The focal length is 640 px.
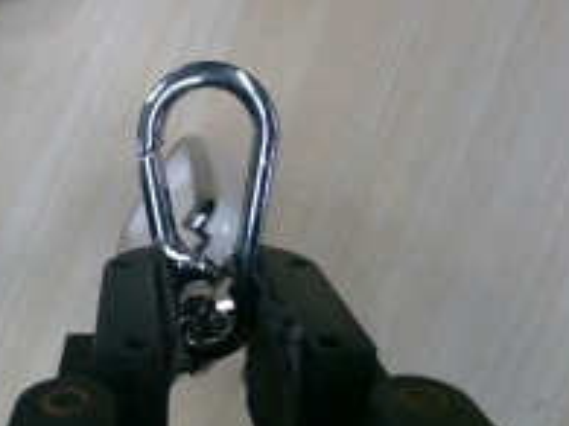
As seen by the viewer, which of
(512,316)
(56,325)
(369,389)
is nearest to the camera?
(369,389)

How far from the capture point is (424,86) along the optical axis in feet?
0.693

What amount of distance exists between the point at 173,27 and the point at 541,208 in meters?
0.128

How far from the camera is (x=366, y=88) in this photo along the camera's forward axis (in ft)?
0.684

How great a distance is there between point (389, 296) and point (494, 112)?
6.5 centimetres

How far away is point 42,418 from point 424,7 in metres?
0.184

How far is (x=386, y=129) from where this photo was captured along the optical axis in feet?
0.687

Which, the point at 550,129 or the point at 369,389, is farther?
the point at 550,129

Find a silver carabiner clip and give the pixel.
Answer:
(211, 159)

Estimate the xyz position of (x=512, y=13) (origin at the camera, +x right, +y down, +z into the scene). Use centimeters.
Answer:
(6.7, -6.1, 21.5)

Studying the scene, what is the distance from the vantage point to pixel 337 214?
20.7 centimetres

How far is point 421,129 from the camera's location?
211mm

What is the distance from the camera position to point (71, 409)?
65 mm

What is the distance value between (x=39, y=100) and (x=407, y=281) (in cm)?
13.0

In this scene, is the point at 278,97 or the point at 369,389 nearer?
the point at 369,389

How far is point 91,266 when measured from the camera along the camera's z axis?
19.5 centimetres

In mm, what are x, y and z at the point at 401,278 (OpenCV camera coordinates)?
(35, 21, 210)

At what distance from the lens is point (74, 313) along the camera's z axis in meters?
0.194
